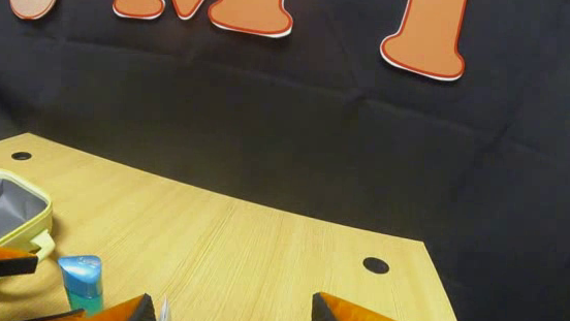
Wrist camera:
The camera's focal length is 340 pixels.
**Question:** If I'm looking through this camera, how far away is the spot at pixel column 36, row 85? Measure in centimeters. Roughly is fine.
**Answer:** I'd say 64 cm.

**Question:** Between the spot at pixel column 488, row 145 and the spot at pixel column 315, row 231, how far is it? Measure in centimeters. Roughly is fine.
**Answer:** I'd say 40 cm.

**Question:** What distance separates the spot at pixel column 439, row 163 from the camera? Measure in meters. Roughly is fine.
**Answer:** The depth is 0.59 m.

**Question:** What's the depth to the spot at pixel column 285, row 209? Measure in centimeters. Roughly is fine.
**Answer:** 69 cm from the camera.

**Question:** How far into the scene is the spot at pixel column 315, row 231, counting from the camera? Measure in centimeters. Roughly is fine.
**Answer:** Estimated at 65 cm.

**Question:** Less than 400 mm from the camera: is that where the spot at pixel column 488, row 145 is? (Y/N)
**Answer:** N

